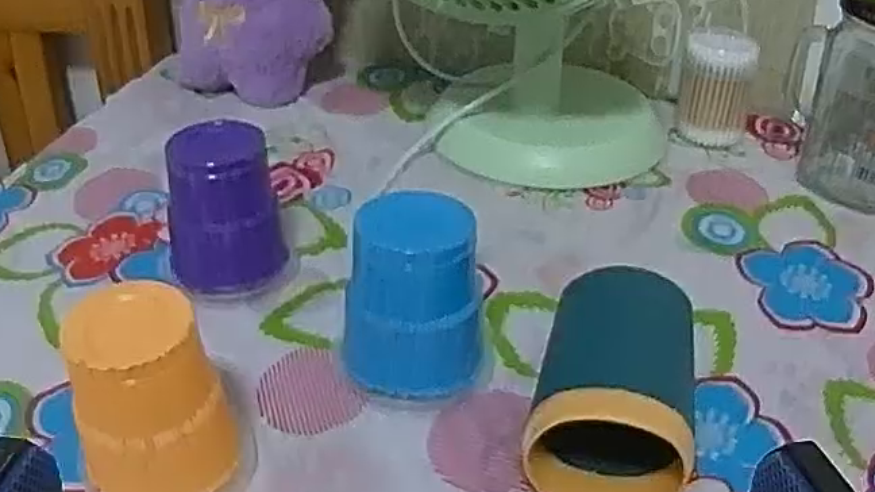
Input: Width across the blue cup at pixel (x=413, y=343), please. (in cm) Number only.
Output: 5.7
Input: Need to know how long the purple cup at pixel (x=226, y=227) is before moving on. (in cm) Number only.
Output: 9.1
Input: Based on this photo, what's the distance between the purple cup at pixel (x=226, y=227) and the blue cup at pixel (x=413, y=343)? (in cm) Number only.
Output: 12.6
